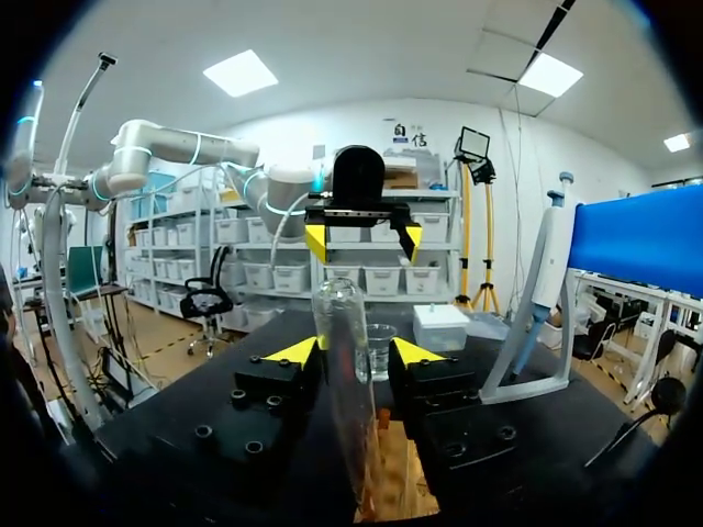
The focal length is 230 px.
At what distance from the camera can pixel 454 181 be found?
2.129m

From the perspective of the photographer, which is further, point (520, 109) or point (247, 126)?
point (247, 126)

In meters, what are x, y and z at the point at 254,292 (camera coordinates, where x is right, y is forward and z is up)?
(-0.951, 2.007, -0.339)

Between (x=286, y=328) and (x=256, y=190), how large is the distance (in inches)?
14.29

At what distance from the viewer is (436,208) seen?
213.4 centimetres

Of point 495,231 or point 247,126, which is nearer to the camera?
point 495,231

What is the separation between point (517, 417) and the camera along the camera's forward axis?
18.9 centimetres

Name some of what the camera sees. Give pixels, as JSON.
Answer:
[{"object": "clear glass test tube", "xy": [342, 331]}]

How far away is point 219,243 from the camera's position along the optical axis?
2031mm

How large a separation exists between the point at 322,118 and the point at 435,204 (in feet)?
5.286

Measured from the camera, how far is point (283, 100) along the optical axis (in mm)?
2175

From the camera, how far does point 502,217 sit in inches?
81.42

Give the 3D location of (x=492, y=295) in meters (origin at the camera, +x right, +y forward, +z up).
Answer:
(1.182, 1.741, -0.343)

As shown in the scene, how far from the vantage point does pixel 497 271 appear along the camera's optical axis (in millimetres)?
2099

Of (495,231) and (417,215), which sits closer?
(417,215)

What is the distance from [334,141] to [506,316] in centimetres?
270.7

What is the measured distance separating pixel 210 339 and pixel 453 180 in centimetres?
278.6

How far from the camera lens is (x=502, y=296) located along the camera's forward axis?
209.3 cm
